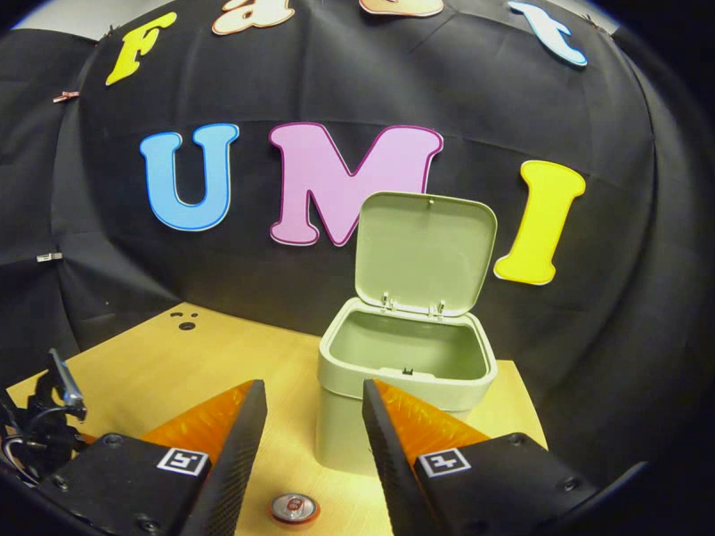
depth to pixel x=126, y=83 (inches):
17
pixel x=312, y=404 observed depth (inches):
20
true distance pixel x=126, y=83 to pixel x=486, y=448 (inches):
40
